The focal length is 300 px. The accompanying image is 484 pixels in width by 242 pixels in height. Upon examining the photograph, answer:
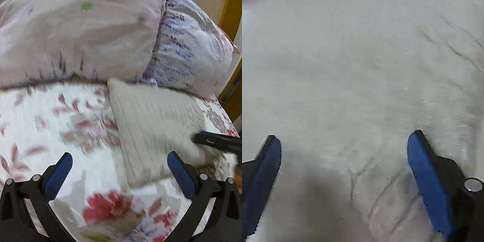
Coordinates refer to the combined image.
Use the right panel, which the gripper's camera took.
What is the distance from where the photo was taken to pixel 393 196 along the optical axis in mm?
153

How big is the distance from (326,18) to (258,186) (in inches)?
7.25

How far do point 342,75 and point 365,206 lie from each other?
9.3cm

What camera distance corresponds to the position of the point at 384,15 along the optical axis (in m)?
0.212

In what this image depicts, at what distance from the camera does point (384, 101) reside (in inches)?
7.11

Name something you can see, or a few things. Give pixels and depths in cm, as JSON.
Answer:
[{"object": "garment", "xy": [346, 63], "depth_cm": 20.3}]

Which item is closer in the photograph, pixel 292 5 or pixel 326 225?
pixel 326 225

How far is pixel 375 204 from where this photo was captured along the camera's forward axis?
0.511 ft

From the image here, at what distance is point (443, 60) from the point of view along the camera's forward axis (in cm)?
18.0

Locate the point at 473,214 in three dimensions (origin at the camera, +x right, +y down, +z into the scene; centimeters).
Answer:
(3.0, 2.6, 6.9)

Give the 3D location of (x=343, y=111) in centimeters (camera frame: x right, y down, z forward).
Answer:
(-1.3, -0.6, 18.7)

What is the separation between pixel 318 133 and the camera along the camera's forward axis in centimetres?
18.6

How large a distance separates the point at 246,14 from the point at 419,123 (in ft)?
0.736

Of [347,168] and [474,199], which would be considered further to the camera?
[347,168]

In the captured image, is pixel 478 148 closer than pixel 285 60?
Yes

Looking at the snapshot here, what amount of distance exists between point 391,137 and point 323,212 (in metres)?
0.061

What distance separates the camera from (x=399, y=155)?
6.42 inches

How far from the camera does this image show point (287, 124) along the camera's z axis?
0.197 m
